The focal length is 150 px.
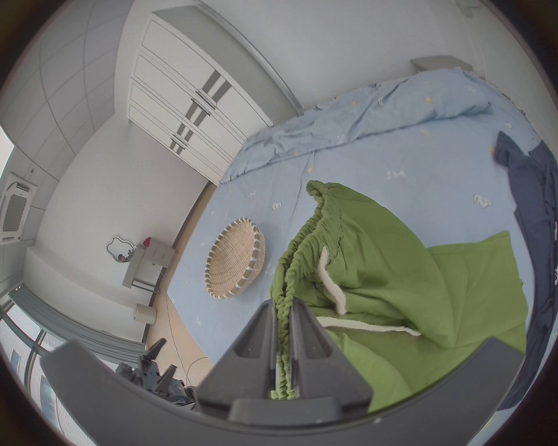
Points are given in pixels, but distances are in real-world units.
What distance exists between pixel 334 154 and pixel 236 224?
1.478 feet

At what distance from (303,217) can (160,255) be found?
10.311 feet

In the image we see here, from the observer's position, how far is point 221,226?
77.9cm

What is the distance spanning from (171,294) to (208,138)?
60.17 inches

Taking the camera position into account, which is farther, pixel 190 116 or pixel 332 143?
pixel 190 116

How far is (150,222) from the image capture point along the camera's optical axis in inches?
92.18

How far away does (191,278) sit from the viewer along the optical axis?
714 millimetres

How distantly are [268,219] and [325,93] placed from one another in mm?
1436

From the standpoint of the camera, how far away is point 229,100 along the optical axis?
0.977 m

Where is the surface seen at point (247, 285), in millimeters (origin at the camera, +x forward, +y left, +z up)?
(386, 81, -167)

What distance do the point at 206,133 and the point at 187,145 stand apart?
0.444 metres

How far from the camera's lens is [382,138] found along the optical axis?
40.4 centimetres

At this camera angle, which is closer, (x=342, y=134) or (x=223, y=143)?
(x=342, y=134)

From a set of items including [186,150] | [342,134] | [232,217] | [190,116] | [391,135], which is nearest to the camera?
[391,135]

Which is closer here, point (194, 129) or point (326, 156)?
point (326, 156)

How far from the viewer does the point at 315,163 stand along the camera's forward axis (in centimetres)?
55.5

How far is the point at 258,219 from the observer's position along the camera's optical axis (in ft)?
1.951

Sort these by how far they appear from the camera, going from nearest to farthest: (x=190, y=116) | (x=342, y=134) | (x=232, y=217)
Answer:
1. (x=342, y=134)
2. (x=232, y=217)
3. (x=190, y=116)

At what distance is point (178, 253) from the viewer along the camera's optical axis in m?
2.737

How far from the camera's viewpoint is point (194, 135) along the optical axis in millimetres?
1418

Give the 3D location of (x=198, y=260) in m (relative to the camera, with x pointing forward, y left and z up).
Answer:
(0.769, 0.445, -0.204)

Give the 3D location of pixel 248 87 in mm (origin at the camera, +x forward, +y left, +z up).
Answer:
(913, 229, 1059)

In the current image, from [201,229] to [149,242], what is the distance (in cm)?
231.2
